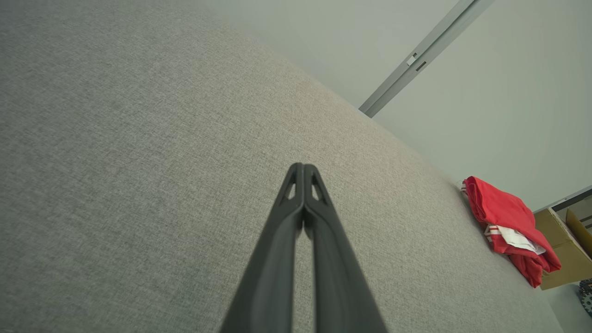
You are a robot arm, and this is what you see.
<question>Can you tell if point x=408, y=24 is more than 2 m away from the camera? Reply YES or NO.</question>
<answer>NO</answer>
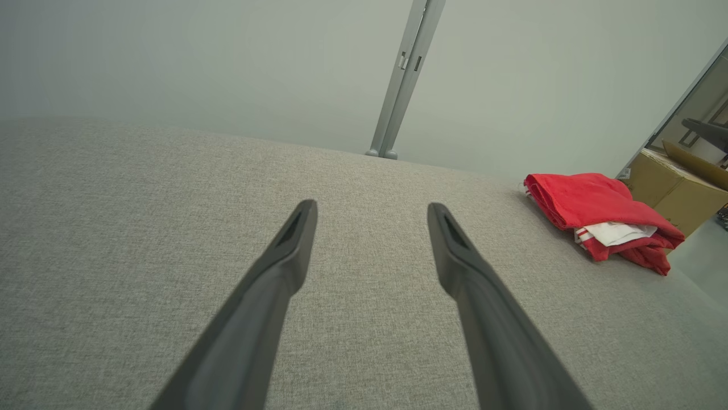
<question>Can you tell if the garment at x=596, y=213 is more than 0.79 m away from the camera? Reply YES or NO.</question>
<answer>NO</answer>
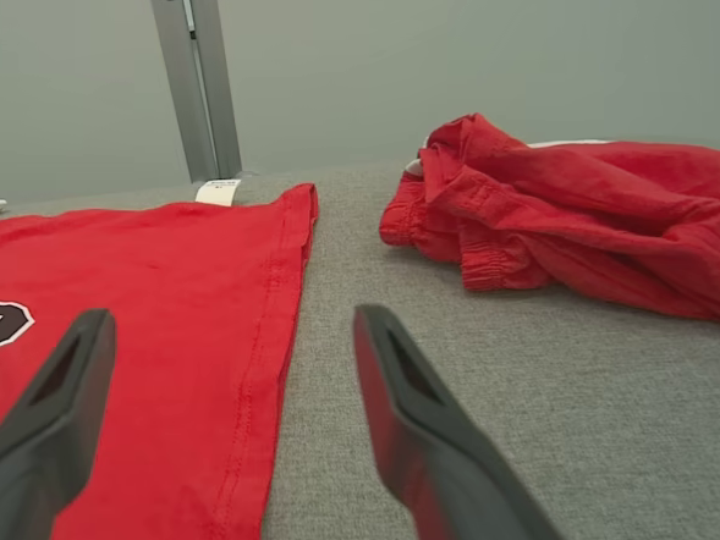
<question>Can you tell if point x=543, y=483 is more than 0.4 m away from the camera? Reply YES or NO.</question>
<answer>NO</answer>
